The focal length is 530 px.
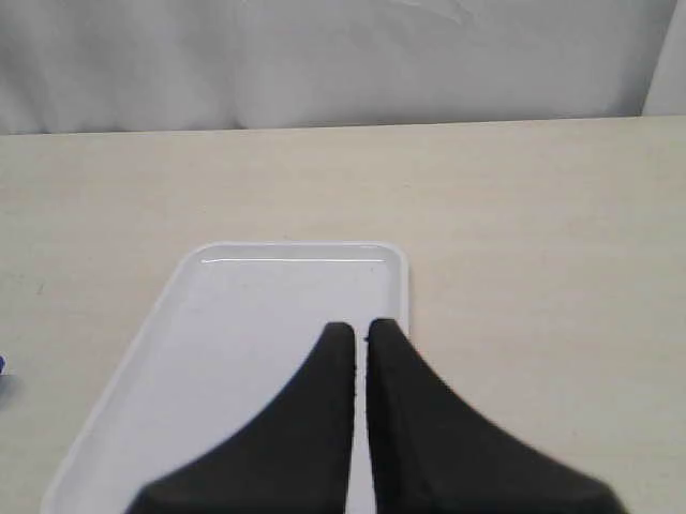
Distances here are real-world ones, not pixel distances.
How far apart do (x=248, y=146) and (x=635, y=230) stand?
1.406 ft

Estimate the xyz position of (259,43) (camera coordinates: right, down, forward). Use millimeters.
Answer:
(-98, -231, 634)

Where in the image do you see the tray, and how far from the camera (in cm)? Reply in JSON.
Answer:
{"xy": [245, 321], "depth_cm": 39.7}

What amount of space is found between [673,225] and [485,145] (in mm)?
214

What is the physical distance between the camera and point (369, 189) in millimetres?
541

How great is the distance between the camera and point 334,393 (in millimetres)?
83

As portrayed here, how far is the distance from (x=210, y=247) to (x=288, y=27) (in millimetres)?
304

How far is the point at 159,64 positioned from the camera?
0.67 m

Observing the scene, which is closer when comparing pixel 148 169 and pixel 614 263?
pixel 614 263

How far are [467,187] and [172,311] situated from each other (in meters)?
0.30

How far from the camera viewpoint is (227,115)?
69.7 centimetres

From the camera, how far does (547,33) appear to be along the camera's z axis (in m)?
0.59

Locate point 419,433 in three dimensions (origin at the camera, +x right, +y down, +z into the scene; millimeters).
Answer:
(10, 26, 70)

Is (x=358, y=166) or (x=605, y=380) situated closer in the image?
(x=605, y=380)

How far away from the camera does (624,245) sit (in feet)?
1.43

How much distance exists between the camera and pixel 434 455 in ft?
0.21

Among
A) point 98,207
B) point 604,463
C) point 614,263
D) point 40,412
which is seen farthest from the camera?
point 98,207

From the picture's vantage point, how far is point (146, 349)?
37.7 cm
